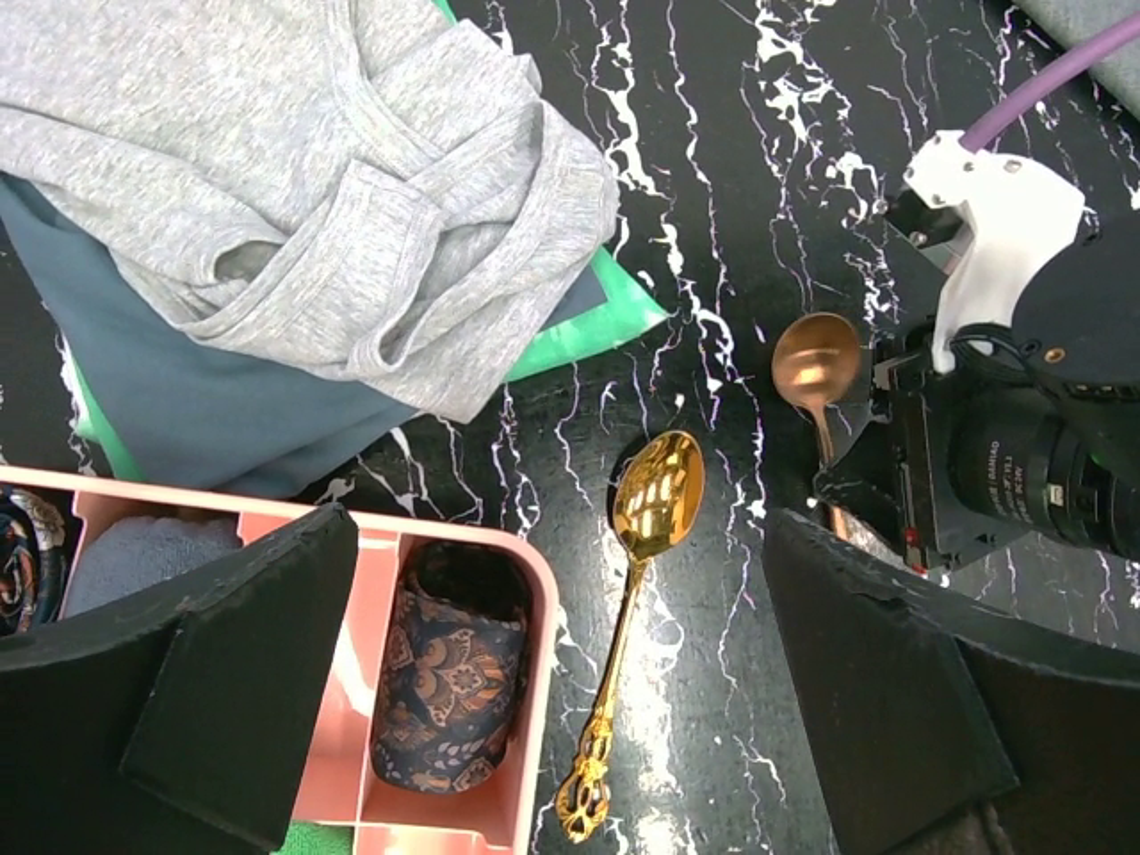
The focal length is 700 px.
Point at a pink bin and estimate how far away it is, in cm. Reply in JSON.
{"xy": [485, 820], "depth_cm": 27.1}
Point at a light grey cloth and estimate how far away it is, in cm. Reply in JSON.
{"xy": [342, 191], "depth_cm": 29.8}
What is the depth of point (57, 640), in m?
0.074
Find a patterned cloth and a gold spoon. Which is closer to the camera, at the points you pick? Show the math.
Patterned cloth: at (453, 677), depth: about 24.9 cm
Gold spoon: at (663, 481), depth: about 33.2 cm
Depths: 24.9 < 33.2
Closer: patterned cloth
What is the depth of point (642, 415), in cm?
36.6
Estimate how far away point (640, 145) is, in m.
0.383
